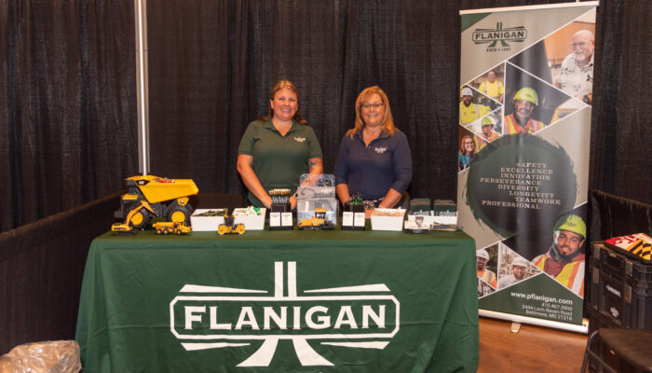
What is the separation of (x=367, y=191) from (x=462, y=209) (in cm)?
74

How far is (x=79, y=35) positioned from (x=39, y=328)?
8.14 ft

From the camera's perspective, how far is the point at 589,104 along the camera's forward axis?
2.98 metres

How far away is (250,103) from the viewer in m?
3.84

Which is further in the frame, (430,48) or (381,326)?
(430,48)

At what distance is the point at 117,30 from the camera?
3.82m

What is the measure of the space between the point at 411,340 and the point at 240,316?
0.76 meters

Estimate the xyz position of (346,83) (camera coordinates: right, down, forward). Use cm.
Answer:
(15, -76, 374)

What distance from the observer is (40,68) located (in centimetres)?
387

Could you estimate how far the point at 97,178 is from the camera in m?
3.94

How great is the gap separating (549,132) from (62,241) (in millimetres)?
2766

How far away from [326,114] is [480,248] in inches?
57.9

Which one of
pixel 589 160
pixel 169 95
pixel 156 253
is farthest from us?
pixel 169 95

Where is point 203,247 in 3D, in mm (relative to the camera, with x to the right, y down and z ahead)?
(-524, 261, 2156)

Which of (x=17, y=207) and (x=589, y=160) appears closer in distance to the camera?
(x=589, y=160)

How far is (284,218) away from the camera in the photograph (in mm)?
2344

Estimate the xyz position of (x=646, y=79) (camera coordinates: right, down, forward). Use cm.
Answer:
(208, -69, 326)

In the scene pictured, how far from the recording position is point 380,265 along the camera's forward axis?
7.20ft

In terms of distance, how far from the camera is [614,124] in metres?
3.34

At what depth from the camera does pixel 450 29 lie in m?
3.64

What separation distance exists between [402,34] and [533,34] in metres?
0.96

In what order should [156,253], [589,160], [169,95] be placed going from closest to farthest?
1. [156,253]
2. [589,160]
3. [169,95]
